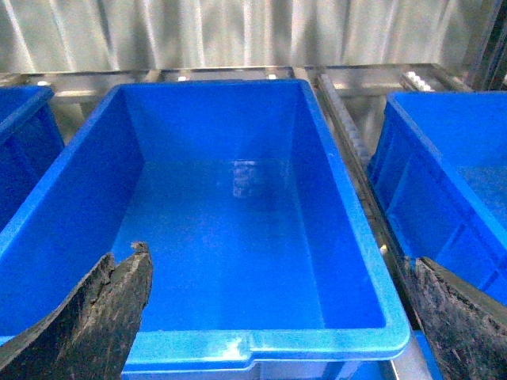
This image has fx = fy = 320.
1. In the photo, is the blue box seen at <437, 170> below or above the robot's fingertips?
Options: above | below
above
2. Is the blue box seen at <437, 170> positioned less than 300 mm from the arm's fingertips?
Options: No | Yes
No
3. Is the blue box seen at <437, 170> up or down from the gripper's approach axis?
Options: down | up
down
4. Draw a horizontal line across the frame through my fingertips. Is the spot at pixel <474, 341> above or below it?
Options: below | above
below
